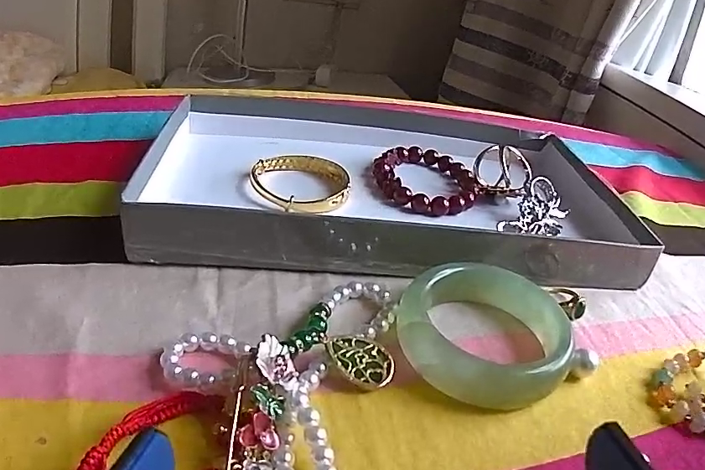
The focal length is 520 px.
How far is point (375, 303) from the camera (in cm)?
23.9
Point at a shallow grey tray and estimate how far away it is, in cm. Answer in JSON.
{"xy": [189, 174], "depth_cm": 30.3}
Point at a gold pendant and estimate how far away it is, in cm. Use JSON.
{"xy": [361, 359], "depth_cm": 19.6}
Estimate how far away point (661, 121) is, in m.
0.634
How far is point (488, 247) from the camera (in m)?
0.251
